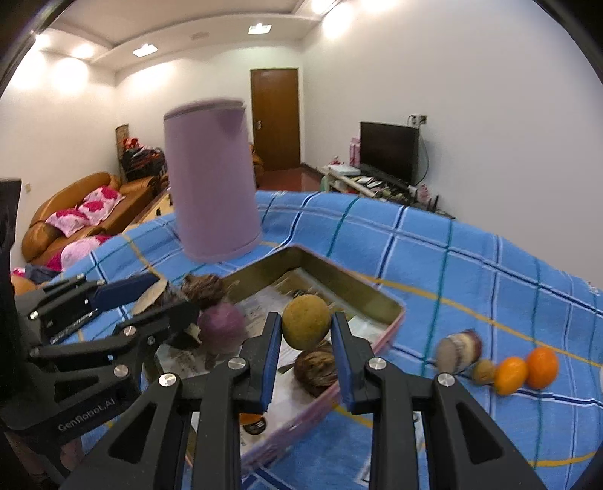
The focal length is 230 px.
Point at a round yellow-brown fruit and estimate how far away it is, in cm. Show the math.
Pixel: (306, 326)
Edge pixels: (305, 294), (308, 349)
Size in pixels = √((308 − 305)² + (349 − 294)²) = 55 px
Actual size ≈ 2.8 cm
Depth = focal length × actual size / size in pixels = 230 × 2.8 / 55 = 11.7 cm
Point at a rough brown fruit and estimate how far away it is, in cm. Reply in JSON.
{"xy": [316, 368], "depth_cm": 15.2}
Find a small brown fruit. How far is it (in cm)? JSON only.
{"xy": [483, 371], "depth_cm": 14.0}
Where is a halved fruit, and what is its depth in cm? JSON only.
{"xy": [458, 349], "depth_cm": 15.1}
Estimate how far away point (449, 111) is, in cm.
106.5
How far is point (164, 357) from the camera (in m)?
0.179
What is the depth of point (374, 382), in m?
0.071
